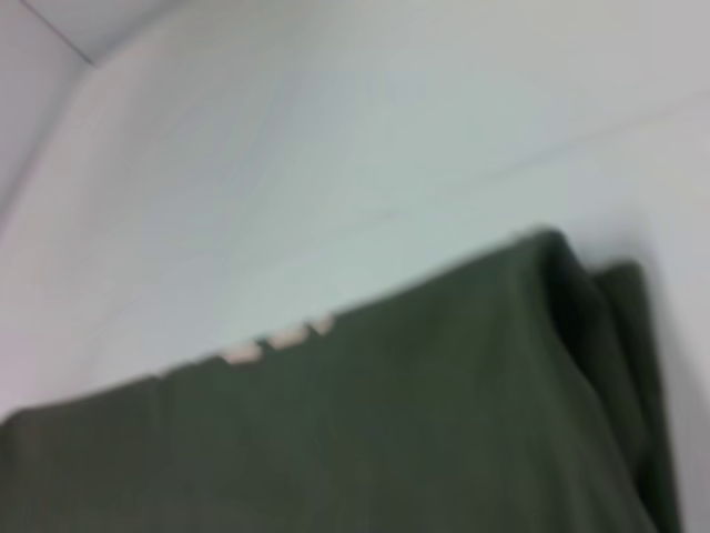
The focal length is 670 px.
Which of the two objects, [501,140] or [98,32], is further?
[98,32]

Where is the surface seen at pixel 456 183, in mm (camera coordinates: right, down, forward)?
(56, -50, 399)

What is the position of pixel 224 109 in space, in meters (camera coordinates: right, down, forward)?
(-0.134, -0.155, 0.658)

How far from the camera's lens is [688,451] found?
0.24 metres

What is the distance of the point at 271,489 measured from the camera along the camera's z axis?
35.0 centimetres

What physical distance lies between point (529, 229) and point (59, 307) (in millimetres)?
480

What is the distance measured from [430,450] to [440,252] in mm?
117

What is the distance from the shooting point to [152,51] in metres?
0.89

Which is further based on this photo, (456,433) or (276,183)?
(276,183)

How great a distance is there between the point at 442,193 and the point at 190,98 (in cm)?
42.2

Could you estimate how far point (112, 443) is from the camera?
45.8 centimetres

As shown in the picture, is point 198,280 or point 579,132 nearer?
point 579,132

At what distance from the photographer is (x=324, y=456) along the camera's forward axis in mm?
339

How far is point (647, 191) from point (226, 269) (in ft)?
0.98

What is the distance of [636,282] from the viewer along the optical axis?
290 mm

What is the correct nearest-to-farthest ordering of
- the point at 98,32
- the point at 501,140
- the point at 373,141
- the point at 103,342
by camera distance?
the point at 501,140 → the point at 373,141 → the point at 103,342 → the point at 98,32

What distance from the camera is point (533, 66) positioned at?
1.371 feet

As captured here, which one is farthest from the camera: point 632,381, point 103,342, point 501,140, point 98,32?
point 98,32

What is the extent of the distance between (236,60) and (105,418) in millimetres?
397

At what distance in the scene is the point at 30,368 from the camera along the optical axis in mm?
612

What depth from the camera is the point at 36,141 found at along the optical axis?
99.6 cm

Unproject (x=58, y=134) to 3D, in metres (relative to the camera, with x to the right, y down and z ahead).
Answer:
(-0.424, -0.186, 0.948)

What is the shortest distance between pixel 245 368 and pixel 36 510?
197mm
